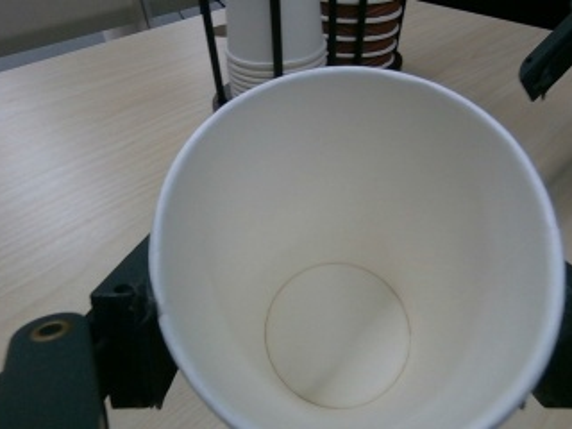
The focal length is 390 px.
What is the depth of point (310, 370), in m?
0.125
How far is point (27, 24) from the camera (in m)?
1.341
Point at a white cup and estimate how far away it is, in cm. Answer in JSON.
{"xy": [358, 261], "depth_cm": 14.3}
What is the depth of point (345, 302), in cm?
13.9
